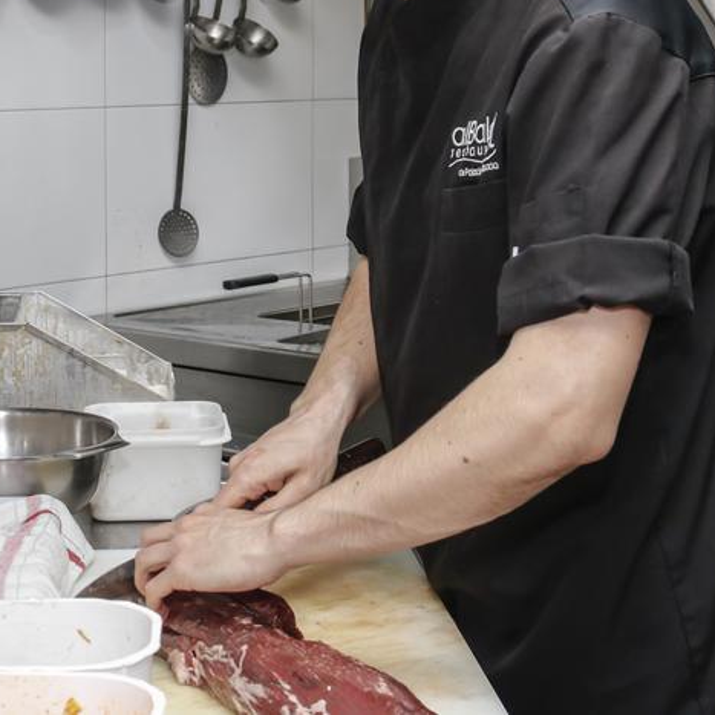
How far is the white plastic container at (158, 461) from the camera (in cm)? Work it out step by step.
Opposite edges: (86, 410), (223, 410)
Physical size ≈ 14.1 cm
Size in pixels = 223 - 86 = 137 px
Focal length ≈ 1580 px
Distance = focal length × physical size / size in pixels = 1580 × 14.1 / 137 = 162.6 cm
